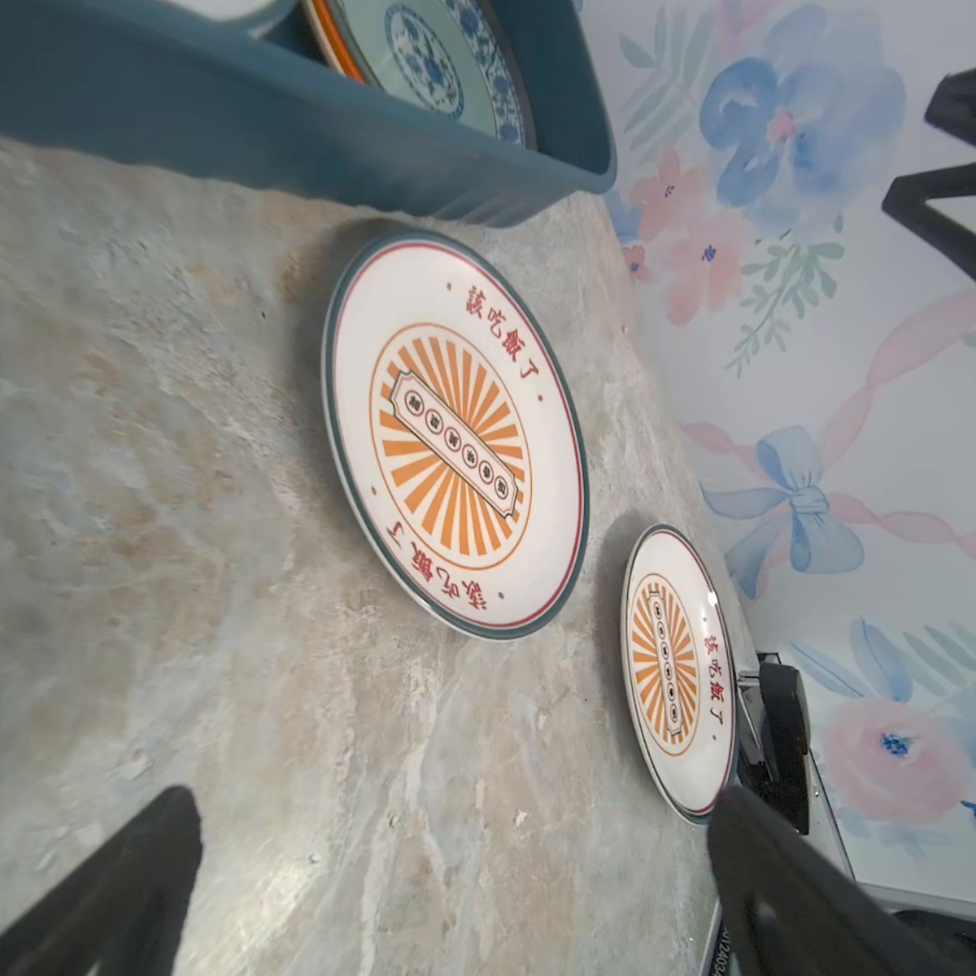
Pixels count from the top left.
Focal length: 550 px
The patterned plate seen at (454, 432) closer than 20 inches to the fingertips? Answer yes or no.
yes
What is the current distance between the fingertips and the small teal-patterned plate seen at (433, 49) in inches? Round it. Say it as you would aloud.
thirteen inches
